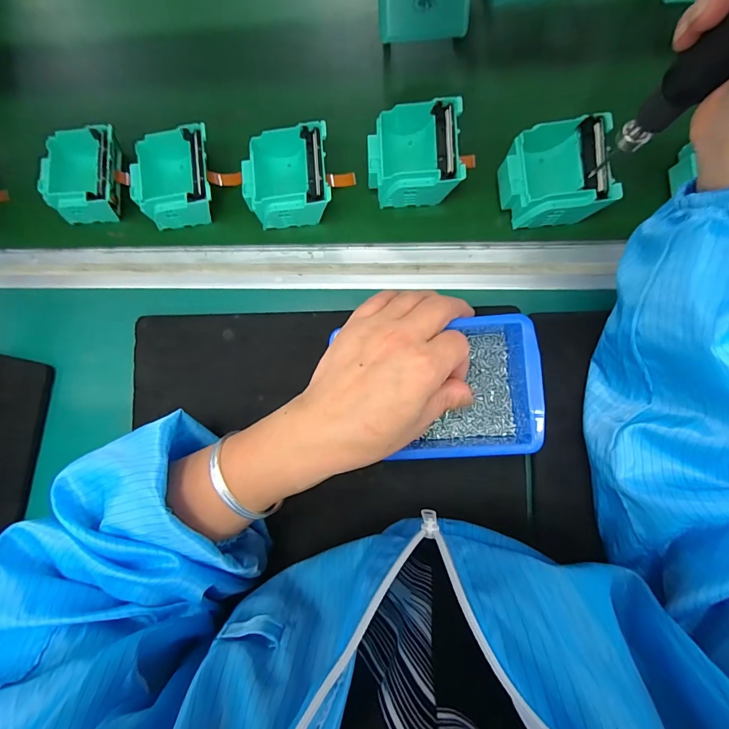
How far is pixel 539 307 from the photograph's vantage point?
1.039 ft

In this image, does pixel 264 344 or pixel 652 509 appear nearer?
pixel 652 509

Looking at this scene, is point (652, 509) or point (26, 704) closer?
point (26, 704)

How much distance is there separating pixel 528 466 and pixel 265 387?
0.235 m

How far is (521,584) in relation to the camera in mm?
191

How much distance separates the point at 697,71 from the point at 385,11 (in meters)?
0.256

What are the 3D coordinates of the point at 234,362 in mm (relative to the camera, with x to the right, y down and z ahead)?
(-117, -2, 341)

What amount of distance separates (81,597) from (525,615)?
264 millimetres

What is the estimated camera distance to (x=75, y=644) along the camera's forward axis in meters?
0.218

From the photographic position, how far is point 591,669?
0.519 ft

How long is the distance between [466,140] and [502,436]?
26.6 centimetres

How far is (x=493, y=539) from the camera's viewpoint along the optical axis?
26.9cm

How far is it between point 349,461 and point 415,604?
0.091 m

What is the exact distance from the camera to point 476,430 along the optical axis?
0.987 ft

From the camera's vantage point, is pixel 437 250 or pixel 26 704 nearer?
pixel 26 704

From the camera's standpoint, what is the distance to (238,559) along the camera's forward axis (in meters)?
0.262

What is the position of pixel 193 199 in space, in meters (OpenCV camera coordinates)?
(-0.151, -0.146, 0.335)

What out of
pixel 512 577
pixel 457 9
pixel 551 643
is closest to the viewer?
pixel 551 643

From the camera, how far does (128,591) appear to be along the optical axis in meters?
0.239

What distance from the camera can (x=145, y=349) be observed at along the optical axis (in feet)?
1.169

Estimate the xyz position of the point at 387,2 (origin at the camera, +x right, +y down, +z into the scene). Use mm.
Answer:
(20, -314, 329)

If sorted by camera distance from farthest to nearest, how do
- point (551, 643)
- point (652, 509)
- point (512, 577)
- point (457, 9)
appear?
1. point (457, 9)
2. point (652, 509)
3. point (512, 577)
4. point (551, 643)

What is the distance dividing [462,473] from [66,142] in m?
0.488
